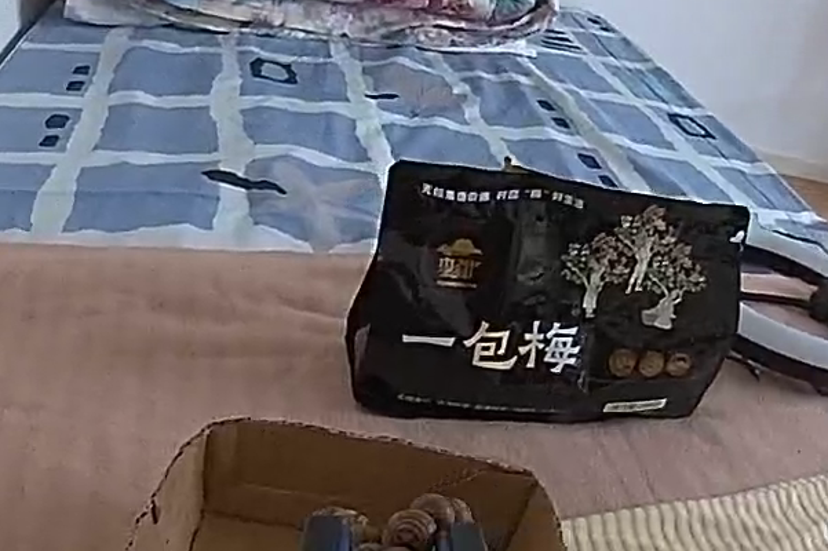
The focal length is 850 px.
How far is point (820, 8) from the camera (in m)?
1.70
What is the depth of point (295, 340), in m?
0.55
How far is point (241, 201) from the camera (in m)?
0.70
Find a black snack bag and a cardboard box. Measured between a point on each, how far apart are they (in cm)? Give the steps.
Black snack bag: at (509, 291), depth ≈ 48.2 cm
Cardboard box: at (218, 533), depth ≈ 39.7 cm
Difference in the image plane ≈ 19.3 cm
Depth difference = 48.2 - 39.7 = 8.5 cm
Total distance = sqrt(difference in the image plane^2 + depth difference^2) = sqrt(19.3^2 + 8.5^2) = 21.1 cm
